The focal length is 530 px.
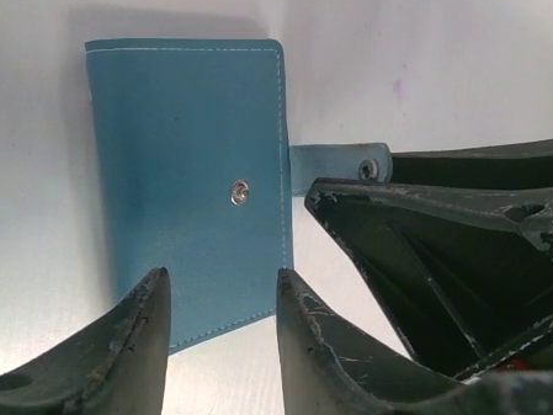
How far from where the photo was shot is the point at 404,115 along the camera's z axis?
0.276 meters

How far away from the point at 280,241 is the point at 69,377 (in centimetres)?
13.8

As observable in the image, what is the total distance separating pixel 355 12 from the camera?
0.244 m

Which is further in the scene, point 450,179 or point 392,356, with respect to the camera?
point 450,179

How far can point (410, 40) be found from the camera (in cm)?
27.3

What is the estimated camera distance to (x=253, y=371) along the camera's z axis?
22.6 centimetres

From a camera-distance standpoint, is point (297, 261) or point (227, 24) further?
point (297, 261)

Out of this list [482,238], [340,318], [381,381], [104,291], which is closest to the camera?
[381,381]

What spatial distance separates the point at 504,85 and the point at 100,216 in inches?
10.61

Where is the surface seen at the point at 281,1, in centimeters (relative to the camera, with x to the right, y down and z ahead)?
(0.1, -8.2, 21.4)

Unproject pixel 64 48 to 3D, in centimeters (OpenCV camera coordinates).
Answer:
(-6.6, -4.9, 15.9)

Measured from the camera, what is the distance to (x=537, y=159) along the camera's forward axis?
170mm

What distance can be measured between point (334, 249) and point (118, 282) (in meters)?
0.112

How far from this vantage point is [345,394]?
67 mm

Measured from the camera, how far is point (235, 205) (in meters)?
0.193

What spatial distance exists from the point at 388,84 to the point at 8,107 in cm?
17.9

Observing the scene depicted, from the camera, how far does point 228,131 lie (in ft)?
0.615

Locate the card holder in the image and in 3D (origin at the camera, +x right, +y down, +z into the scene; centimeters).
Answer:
[190,181], at (-3.0, -0.9, 18.0)
